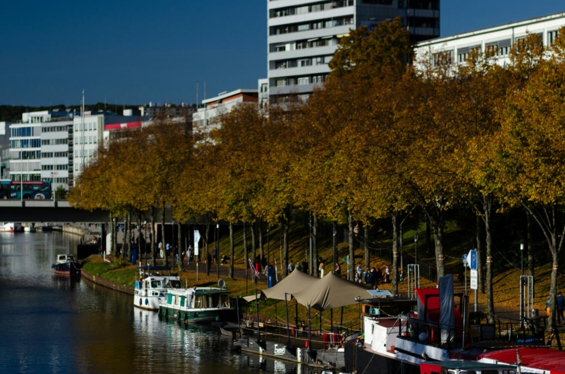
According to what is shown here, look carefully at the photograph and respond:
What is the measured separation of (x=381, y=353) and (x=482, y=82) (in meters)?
28.1

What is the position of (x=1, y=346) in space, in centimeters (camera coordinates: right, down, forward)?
(-1945, 1104, 7404)

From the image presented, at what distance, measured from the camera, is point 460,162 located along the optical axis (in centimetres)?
6657

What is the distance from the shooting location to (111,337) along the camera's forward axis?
7914 cm

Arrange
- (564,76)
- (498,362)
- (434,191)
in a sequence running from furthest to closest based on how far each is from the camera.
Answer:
(434,191) → (564,76) → (498,362)

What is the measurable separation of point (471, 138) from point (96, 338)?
102 ft

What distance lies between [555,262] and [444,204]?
1045 centimetres

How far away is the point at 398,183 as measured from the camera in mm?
70632

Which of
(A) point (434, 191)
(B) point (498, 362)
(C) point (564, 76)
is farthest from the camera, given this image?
(A) point (434, 191)

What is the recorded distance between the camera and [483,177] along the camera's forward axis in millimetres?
61558

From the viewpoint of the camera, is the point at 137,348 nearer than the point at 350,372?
No

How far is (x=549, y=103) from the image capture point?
188 ft

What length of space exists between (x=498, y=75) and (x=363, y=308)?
25566 millimetres

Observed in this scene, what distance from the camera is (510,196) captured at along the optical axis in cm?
6110

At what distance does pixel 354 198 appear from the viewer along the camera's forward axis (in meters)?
75.8

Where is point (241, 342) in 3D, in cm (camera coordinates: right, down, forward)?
(-281, 1070, 7292)

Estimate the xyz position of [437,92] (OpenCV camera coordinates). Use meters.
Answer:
(11.62, -7.07, 79.18)

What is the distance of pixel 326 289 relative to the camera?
212 feet

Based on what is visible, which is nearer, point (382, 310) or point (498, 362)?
point (498, 362)

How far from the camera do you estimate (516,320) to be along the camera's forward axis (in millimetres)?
61864

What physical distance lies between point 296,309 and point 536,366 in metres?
33.6

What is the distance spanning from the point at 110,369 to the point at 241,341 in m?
11.4

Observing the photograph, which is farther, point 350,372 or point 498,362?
point 350,372
